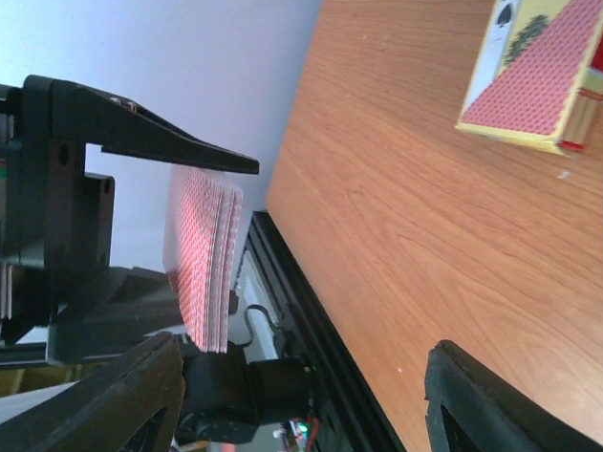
[INFO] the point at x=470, y=42 to the point at x=443, y=292 dist (millimetres): 167
[INFO] the point at x=215, y=67 depth (from camera) (millimetres): 485
[INFO] camera proximity the point at x=15, y=51 vs the point at x=458, y=232: point at x=458, y=232
[INFO] depth to the point at x=443, y=93 (millimetres): 263
[INFO] larger camera distance the point at x=156, y=360 or the point at x=470, y=42: point at x=470, y=42
[INFO] the point at x=443, y=292 z distance from camera (millimetres): 250
